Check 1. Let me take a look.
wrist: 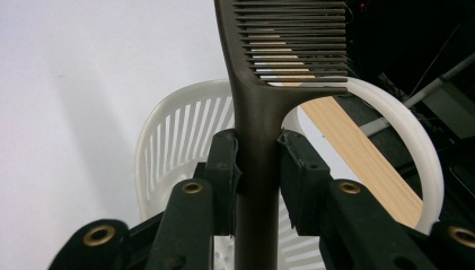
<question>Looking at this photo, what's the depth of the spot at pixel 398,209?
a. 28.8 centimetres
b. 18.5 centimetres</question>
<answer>a. 28.8 centimetres</answer>
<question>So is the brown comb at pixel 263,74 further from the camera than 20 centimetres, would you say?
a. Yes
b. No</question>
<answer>b. No</answer>
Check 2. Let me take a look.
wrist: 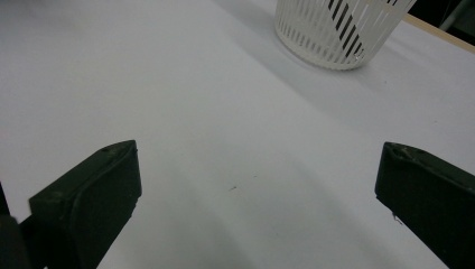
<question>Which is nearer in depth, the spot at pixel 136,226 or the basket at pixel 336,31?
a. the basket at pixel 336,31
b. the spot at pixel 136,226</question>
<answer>b. the spot at pixel 136,226</answer>
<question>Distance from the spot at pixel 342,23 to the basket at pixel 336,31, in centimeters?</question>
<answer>0.9 centimetres</answer>
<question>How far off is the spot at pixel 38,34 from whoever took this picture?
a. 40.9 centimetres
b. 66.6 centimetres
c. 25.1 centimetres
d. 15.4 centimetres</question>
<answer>c. 25.1 centimetres</answer>
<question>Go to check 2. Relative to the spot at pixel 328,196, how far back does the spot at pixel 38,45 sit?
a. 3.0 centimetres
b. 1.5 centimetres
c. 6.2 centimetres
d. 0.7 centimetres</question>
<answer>c. 6.2 centimetres</answer>
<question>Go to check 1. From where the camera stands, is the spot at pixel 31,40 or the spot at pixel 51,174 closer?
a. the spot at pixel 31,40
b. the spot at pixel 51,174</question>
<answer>b. the spot at pixel 51,174</answer>
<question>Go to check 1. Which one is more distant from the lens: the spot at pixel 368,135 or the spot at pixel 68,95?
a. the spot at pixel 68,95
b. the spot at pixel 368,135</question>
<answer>b. the spot at pixel 368,135</answer>
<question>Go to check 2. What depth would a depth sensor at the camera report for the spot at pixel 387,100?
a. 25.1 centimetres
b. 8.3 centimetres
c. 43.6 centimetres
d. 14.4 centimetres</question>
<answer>a. 25.1 centimetres</answer>
